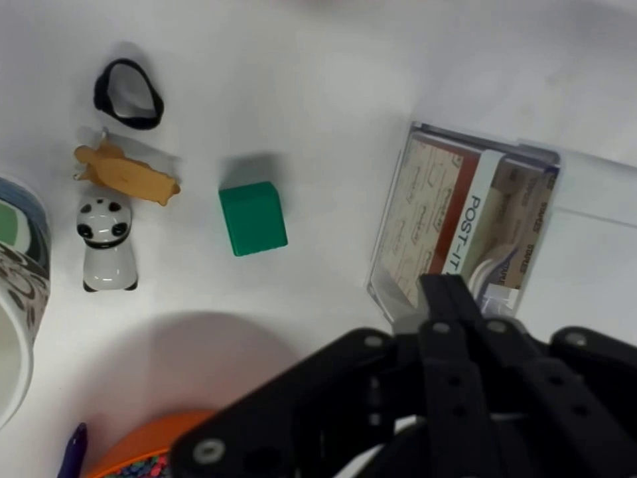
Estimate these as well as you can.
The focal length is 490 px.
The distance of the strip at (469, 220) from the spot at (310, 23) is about 5.4 inches.
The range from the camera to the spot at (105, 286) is 10.5 inches.
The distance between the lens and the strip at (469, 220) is 8.1 inches.
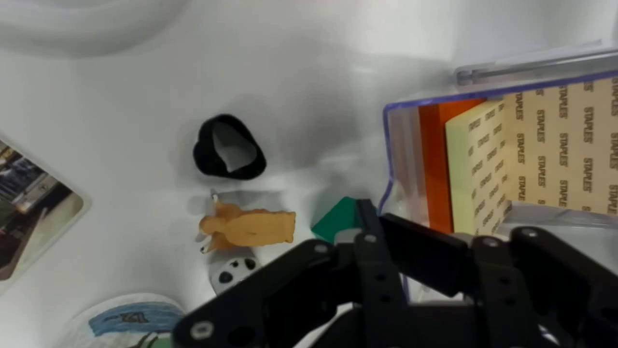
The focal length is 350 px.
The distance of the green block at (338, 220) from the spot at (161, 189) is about 3.6 inches.
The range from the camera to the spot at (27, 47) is 5.0 inches.
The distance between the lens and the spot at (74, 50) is 5.3 inches.
